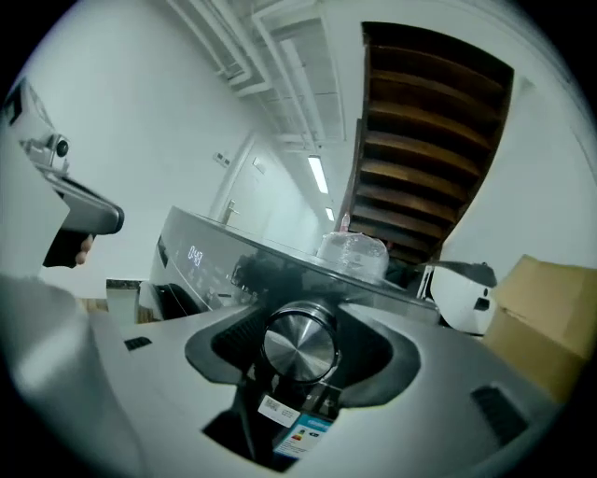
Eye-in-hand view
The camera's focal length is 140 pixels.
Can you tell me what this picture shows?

A fisheye view looks up past a large silver knob on an appliance with a lit display, in a white room with a dark wooden staircase overhead.

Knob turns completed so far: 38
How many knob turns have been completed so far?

38 turns

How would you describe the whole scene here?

A round metallic knob sits in the foreground between the dark jaws of a gripper, in front of an appliance panel with a glowing digital display. Around it are a cardboard box, something wrapped in clear plastic, and a hand holding a grey and black device at the left. Behind are white walls, a door, ceiling pipes and the underside of a brown staircase.

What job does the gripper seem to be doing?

It seems to be gripping or turning the appliance's round knob.

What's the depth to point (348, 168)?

About 7.8 ft

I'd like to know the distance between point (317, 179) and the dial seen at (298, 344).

About 9.4 ft

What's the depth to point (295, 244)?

About 12.4 ft

